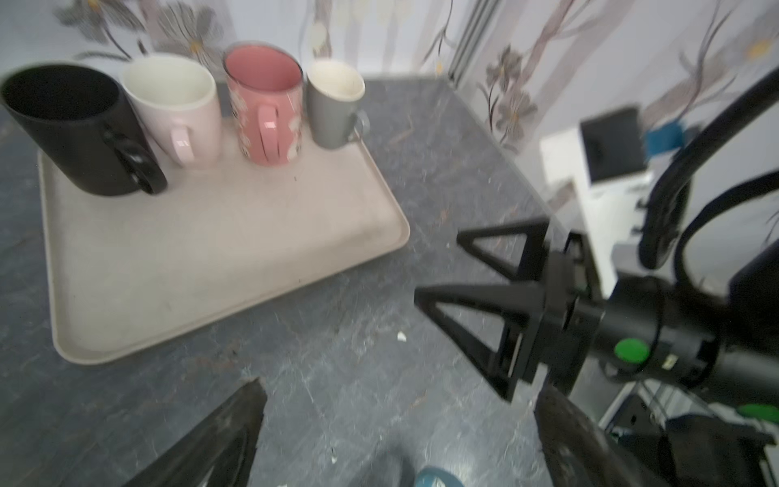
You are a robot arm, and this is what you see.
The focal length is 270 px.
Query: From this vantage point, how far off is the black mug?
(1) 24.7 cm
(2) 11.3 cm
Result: 1
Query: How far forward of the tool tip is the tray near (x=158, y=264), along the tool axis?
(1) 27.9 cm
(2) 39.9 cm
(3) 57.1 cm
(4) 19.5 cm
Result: 4
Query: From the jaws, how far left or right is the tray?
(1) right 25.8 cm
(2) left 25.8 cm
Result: 2
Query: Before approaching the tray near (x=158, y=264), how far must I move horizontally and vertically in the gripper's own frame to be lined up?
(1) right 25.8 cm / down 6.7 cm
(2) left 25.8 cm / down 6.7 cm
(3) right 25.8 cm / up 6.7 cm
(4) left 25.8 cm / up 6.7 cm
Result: 2
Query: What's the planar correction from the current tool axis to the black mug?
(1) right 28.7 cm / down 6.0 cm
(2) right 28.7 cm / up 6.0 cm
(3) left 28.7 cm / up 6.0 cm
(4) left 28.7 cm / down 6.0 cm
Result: 3
